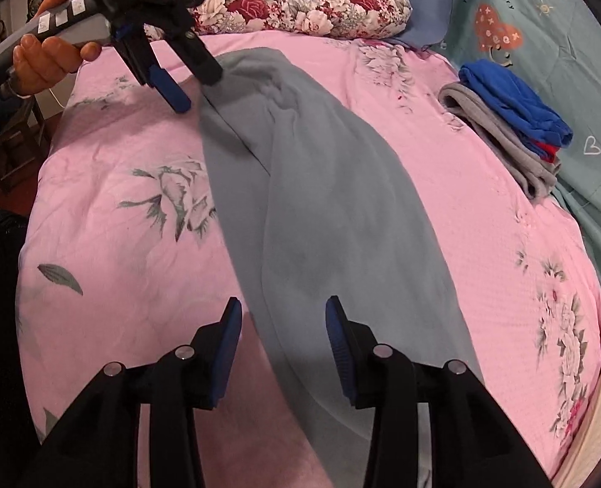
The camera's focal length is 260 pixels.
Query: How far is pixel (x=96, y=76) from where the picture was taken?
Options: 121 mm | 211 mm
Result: 211 mm
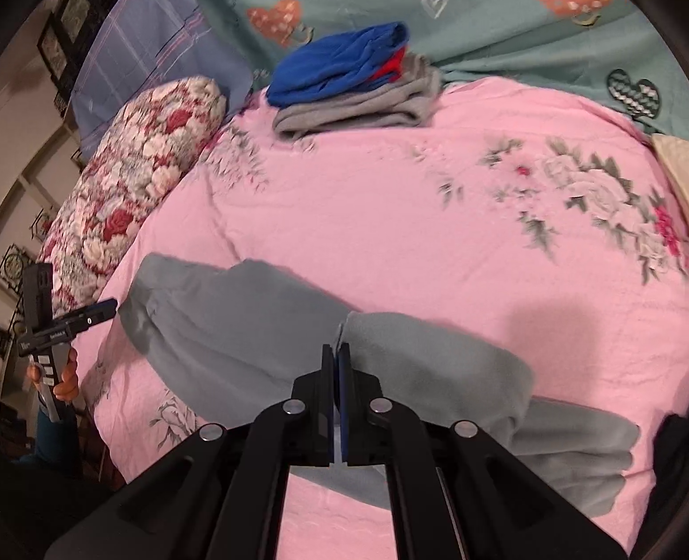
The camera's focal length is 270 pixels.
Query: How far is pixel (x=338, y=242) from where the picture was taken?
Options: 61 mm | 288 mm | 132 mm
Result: 288 mm
